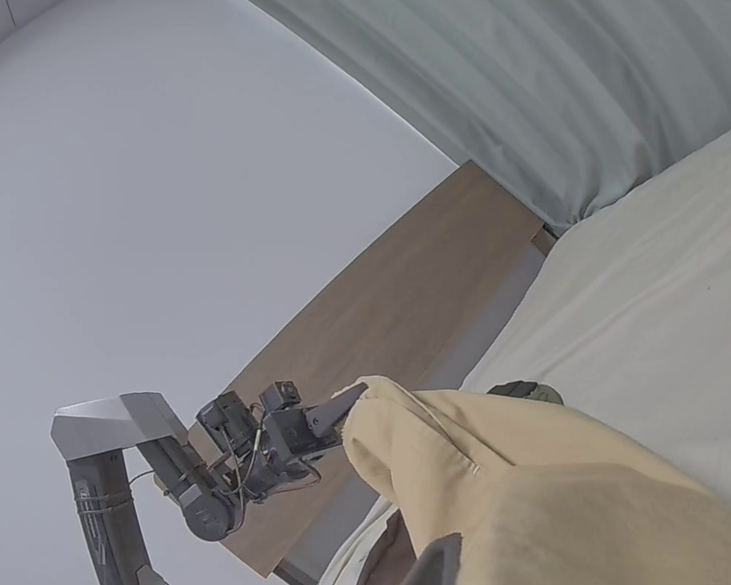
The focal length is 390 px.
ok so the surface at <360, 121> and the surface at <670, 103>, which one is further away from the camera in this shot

The surface at <360, 121>

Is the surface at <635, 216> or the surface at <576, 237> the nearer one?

The surface at <635, 216>

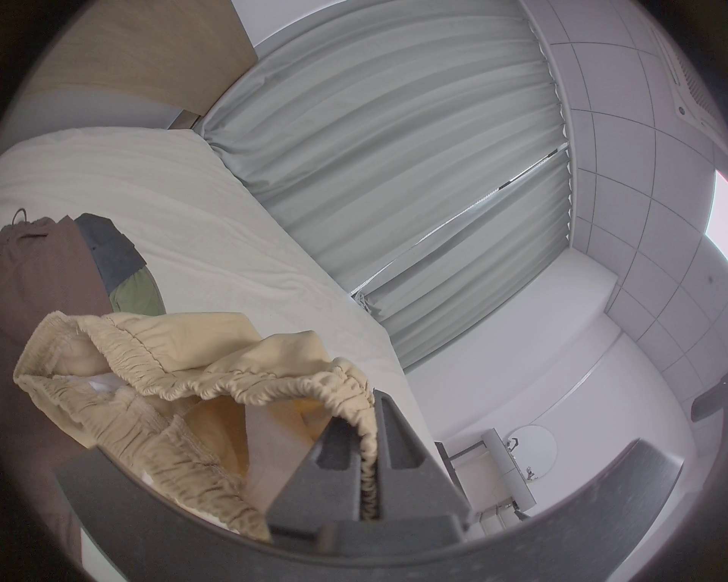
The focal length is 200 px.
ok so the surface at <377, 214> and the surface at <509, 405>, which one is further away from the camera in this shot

The surface at <509, 405>

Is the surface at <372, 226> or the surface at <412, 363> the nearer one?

The surface at <372, 226>

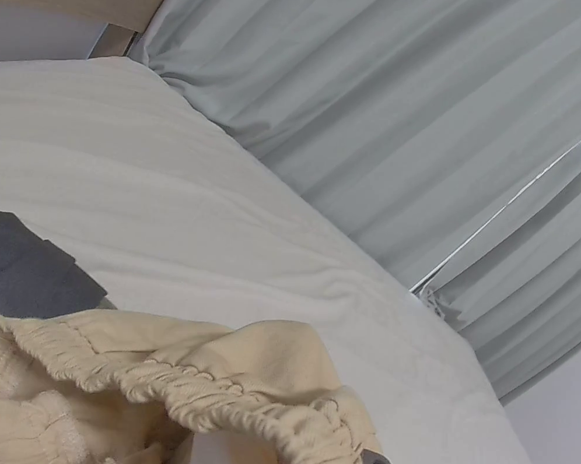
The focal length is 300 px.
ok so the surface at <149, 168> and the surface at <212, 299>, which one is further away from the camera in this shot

The surface at <149, 168>

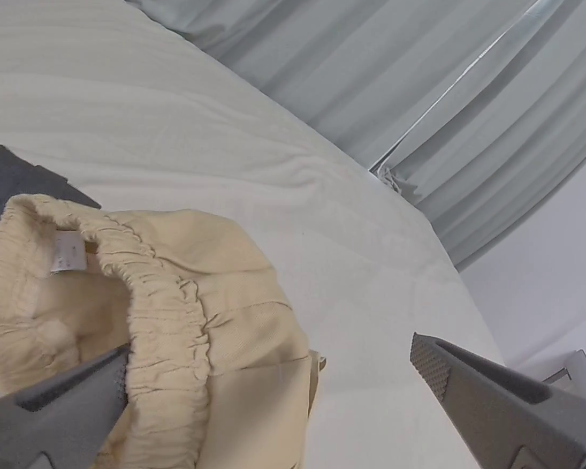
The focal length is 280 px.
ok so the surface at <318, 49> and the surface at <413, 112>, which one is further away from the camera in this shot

The surface at <413, 112>

